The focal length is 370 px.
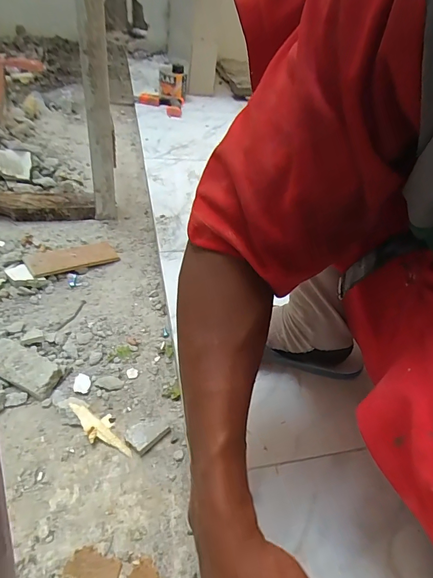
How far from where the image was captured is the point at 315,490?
41.1 cm

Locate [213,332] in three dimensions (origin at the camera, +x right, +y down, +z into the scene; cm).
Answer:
(-0.2, 3.1, 25.7)

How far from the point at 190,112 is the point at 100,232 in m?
0.693

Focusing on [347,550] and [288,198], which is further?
[347,550]

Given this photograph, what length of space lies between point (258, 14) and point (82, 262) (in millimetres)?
474

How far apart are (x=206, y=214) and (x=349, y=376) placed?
37.3 centimetres

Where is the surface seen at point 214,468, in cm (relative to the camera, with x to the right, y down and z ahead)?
(-0.1, 11.3, 23.1)

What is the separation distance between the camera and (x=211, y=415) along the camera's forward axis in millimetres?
242

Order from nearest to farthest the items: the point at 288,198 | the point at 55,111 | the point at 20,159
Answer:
the point at 288,198 → the point at 20,159 → the point at 55,111

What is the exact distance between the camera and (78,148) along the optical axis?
3.215 feet

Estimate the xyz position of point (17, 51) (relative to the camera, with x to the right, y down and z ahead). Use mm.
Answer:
(-829, -987, 1527)

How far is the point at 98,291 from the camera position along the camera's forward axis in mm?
614

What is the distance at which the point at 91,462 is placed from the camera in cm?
41.8

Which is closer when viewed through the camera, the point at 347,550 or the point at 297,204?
the point at 297,204

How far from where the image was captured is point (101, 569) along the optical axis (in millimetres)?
344

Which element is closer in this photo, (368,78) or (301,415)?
(368,78)

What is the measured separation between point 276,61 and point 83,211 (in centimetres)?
59.7

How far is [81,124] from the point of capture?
1092mm

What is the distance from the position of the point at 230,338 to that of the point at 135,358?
30.5 centimetres

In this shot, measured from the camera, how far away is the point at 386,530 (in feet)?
1.279

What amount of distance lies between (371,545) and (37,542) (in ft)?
1.099

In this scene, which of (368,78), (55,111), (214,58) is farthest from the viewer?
(214,58)

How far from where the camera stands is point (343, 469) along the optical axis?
43.3cm
